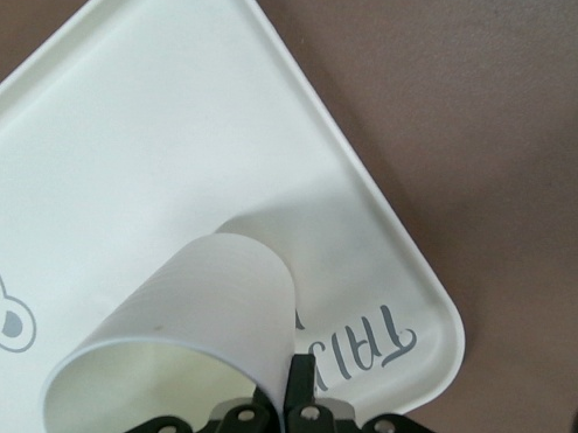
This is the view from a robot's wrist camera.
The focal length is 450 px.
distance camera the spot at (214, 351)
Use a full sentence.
The spot at (214, 351) has a depth from the camera of 11.6cm.
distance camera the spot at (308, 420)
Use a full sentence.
The spot at (308, 420) has a depth from the camera of 11.5cm.
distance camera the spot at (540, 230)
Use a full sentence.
The spot at (540, 230) has a depth from the camera of 18.0cm.
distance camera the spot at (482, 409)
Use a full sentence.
The spot at (482, 409) has a depth from the camera of 20.0cm.
